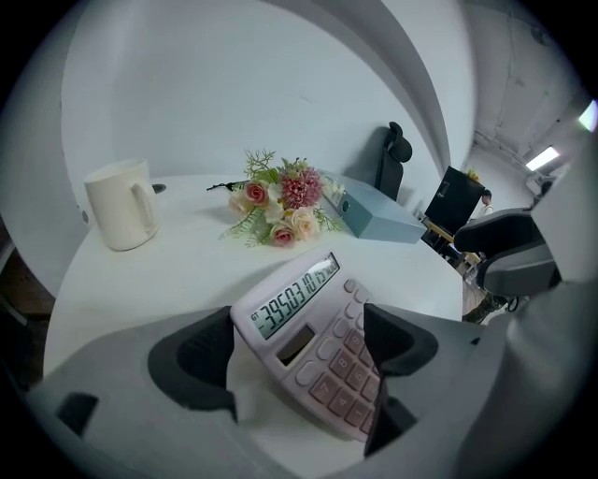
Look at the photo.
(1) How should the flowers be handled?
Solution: Gently, without crushing the petals.
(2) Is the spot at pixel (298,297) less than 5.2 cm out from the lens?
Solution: No
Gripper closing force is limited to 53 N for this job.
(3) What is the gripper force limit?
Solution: 53 N
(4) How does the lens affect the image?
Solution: It's a wide fisheye view with curved lines and dark corners.
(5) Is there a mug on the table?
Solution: Yes, a white one.
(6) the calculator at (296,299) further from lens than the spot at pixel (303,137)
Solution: No
